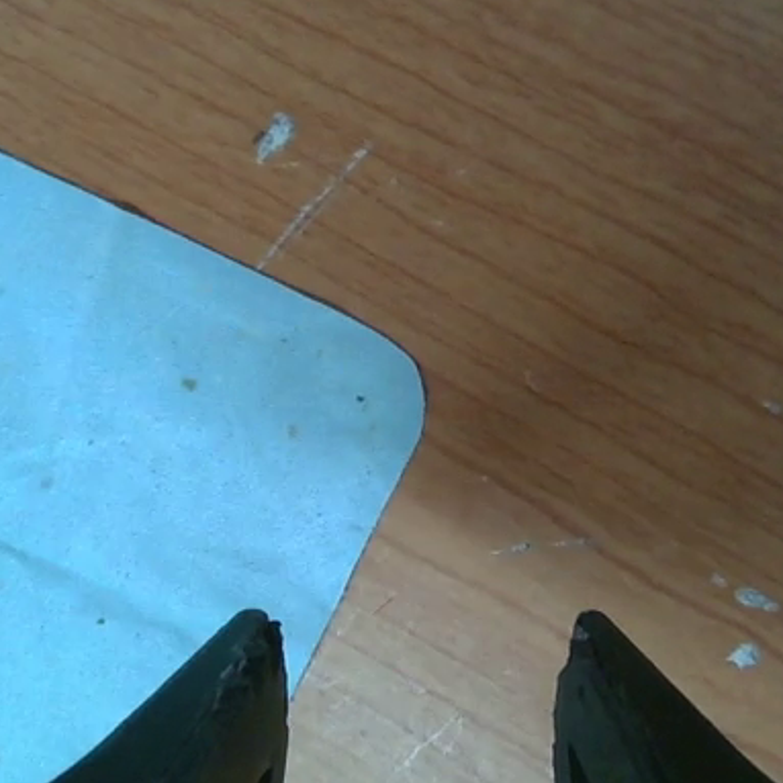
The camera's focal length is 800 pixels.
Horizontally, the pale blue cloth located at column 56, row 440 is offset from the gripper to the left.
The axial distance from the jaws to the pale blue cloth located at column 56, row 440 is 4.2 cm.
